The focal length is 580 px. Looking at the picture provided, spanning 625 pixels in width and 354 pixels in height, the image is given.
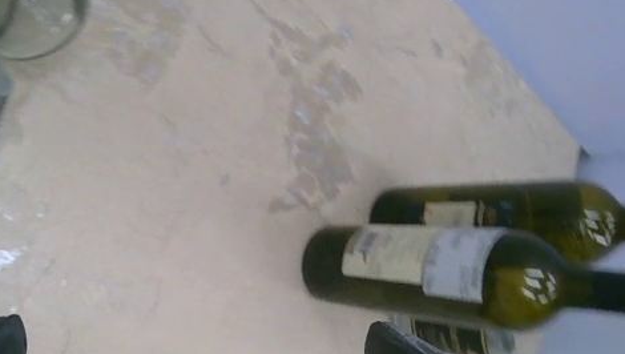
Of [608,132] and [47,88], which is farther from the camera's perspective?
[608,132]

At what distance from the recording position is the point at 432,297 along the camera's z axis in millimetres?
437

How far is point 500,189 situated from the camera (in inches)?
20.83

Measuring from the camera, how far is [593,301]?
38.6 centimetres

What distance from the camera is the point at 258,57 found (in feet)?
1.66

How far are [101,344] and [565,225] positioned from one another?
1.197 ft

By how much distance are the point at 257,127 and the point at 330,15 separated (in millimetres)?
147

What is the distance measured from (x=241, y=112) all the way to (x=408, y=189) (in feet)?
0.66

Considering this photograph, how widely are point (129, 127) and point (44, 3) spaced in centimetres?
10.1

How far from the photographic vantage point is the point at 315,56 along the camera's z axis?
21.99 inches

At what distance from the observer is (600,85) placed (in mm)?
842

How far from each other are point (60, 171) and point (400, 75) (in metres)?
0.40

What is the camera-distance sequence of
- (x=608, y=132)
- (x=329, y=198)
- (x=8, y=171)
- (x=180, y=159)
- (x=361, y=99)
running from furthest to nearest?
(x=608, y=132), (x=361, y=99), (x=329, y=198), (x=180, y=159), (x=8, y=171)

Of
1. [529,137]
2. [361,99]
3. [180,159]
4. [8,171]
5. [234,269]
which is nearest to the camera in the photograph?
[8,171]

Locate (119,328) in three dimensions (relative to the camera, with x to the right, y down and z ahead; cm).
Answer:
(-14.1, 11.0, 39.7)

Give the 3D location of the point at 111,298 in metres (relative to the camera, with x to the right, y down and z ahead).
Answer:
(-0.146, 0.088, 0.394)

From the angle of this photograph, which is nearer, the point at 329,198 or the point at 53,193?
the point at 53,193

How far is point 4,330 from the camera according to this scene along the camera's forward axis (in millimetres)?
121

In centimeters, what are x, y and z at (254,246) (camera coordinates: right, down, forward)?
(-5.1, 6.1, 49.4)

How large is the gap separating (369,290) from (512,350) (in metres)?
0.17

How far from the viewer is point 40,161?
363 mm

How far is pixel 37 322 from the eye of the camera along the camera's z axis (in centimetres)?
35.4

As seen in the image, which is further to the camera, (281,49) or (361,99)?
(361,99)
